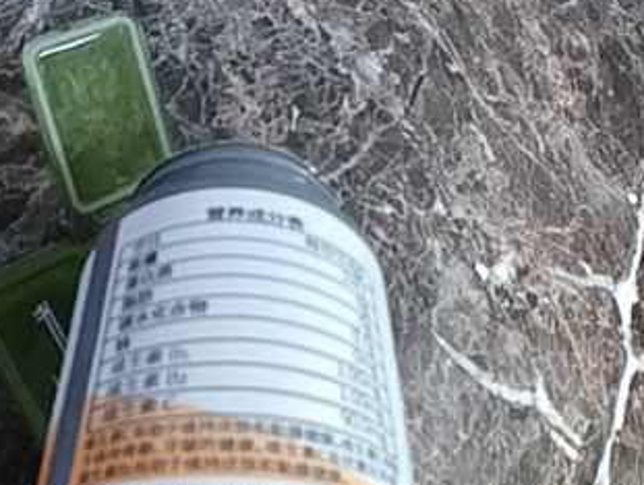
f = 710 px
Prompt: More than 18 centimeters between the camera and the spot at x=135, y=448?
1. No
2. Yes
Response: 1

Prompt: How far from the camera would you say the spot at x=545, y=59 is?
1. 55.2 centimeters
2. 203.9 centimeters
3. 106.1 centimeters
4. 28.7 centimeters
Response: 4

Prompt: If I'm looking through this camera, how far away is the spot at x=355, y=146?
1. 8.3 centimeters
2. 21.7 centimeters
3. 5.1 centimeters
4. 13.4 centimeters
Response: 2

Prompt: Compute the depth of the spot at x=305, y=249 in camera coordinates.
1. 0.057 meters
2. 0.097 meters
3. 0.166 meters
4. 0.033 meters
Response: 2

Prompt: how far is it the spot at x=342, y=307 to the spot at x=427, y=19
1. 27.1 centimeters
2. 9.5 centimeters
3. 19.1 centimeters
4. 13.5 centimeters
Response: 3

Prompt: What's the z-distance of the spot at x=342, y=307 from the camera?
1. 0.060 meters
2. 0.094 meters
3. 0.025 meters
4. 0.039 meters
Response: 2

